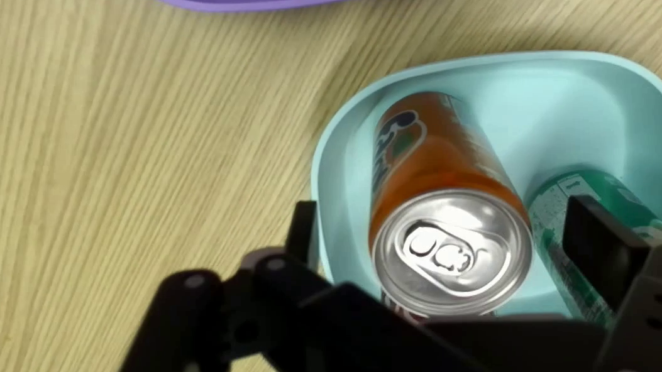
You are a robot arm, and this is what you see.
Work out which of the surface at (281, 161) and the orange soda can at (433, 157) is closer to the camera.
[A] the orange soda can at (433, 157) [B] the surface at (281, 161)
[A] the orange soda can at (433, 157)
Quick one: depth of the surface at (239, 238)?
[A] 57.5 centimetres [B] 29.3 centimetres
[B] 29.3 centimetres
How far is the surface at (602, 198) from me, looking through this camera?
[A] 21.4 centimetres [B] 7.5 centimetres [C] 4.5 centimetres [D] 12.7 centimetres
[A] 21.4 centimetres
From where this photo was taken, how far away is the surface at (252, 100)?
[A] 24.6 centimetres [B] 16.1 centimetres
[A] 24.6 centimetres
Say which is more distant from the camera: the surface at (129, 220) or the surface at (432, 262).
[A] the surface at (432, 262) [B] the surface at (129, 220)
[B] the surface at (129, 220)
